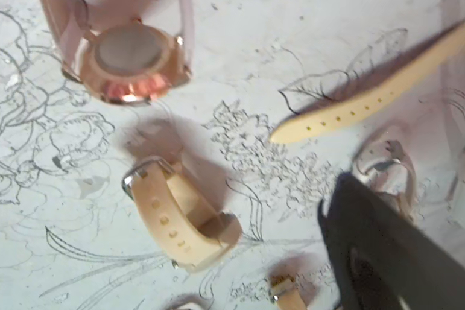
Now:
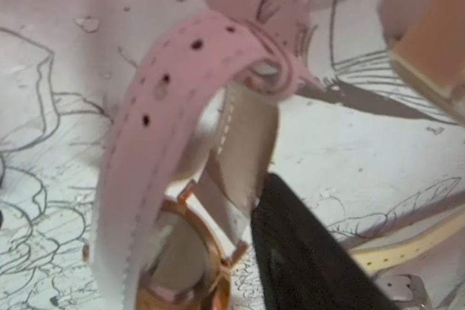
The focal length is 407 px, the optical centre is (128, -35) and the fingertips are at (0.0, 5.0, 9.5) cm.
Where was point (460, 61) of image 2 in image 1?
out of view
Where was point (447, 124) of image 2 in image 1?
out of view
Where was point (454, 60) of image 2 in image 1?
out of view
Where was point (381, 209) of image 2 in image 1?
[339, 66]
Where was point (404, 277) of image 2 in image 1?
[385, 143]
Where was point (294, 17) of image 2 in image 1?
out of view
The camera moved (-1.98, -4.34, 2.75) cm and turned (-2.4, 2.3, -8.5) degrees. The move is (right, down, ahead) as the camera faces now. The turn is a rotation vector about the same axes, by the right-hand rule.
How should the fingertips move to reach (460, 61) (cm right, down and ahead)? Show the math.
Same point in image 1: out of view, so can't triangulate
Estimated depth ≈ 8.0 cm
Right of the camera = (x − centre x) × depth ÷ focal length = (460 − 128) × 8.0 ÷ 407 = 6.5 cm
Down from the camera = (y − centre y) × depth ÷ focal length = (61 − (-35)) × 8.0 ÷ 407 = 1.9 cm
Offset = (right, down, depth) − fingertips = (6.5, 1.9, 8.0) − (0.0, 5.0, 9.5) = (6.5, -3.1, -1.5) cm
Between the fingers? no
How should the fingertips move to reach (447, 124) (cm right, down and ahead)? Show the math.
Same point in image 1: out of view, so can't triangulate
Estimated depth ≈ 13.9 cm
Right of the camera ≈ 10.9 cm
Down from the camera ≈ 5.1 cm
Offset = (right, down, depth) − fingertips = (10.9, 5.1, 13.9) − (0.0, 5.0, 9.5) = (10.9, 0.1, 4.4) cm
Between the fingers? no
